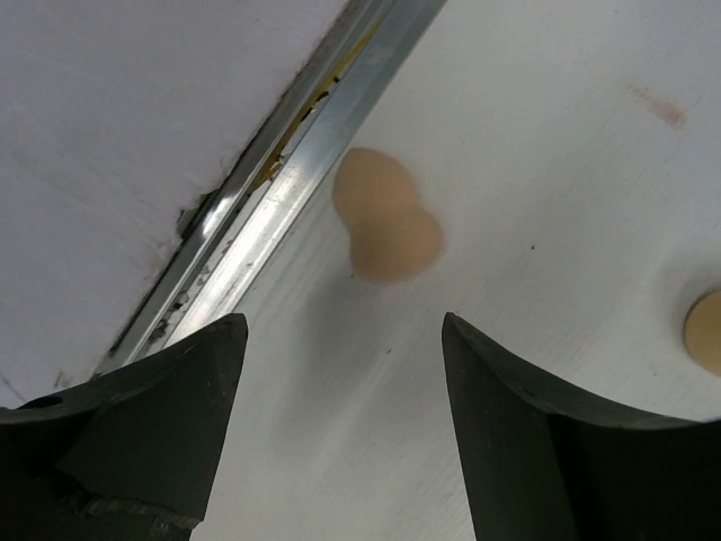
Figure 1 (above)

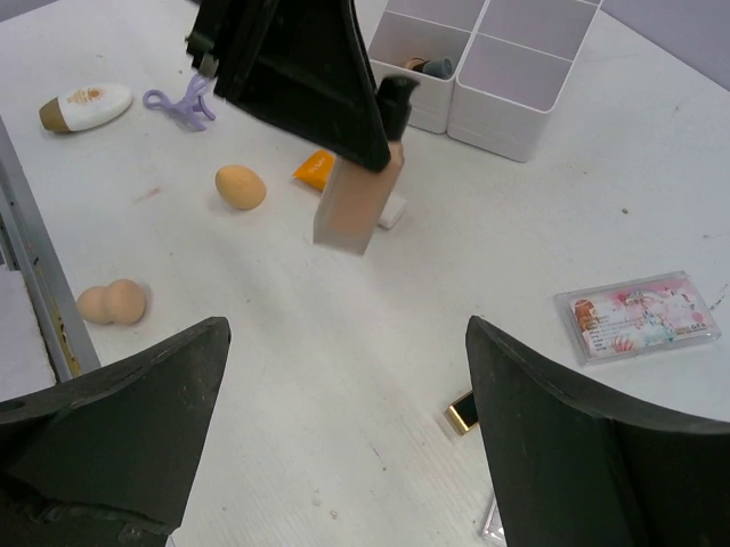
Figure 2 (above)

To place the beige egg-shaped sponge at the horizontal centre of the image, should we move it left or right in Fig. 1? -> left
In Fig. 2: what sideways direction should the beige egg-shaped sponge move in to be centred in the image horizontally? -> right
